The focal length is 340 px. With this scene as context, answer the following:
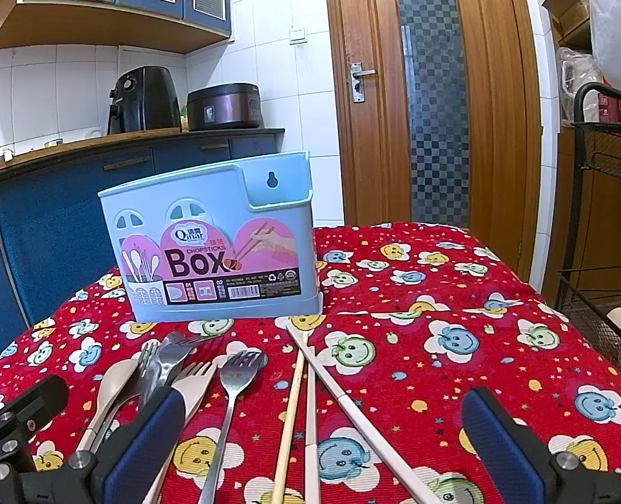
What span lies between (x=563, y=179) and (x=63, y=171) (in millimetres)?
1487

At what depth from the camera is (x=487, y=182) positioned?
1.242m

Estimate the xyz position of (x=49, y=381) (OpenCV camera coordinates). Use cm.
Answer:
(-12.8, 5.7, 11.7)

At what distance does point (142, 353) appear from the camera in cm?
23.3

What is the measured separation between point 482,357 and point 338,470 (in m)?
0.124

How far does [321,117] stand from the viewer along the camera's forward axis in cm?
141.7

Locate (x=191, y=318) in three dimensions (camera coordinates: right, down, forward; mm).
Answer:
(-109, 58, 288)

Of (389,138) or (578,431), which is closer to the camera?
(578,431)

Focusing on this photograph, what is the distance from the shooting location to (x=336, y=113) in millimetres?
1369

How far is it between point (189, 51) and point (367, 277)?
170.5 cm

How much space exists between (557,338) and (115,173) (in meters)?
0.873

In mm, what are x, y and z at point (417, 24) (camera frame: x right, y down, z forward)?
(427, -972, 1120)

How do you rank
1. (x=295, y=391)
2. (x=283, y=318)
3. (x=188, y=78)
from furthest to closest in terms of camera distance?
(x=188, y=78)
(x=283, y=318)
(x=295, y=391)

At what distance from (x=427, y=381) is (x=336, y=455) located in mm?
75

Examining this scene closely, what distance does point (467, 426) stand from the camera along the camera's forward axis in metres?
0.093

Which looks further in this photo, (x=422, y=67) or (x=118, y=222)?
(x=422, y=67)

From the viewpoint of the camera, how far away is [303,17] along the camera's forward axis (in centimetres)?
127.0

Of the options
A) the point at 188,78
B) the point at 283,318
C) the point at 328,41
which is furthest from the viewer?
the point at 188,78

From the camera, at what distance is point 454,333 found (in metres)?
0.217

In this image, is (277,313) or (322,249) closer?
(277,313)

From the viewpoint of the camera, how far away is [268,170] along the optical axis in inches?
11.97

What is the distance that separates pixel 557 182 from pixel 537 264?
1.318ft

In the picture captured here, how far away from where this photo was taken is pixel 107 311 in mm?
344
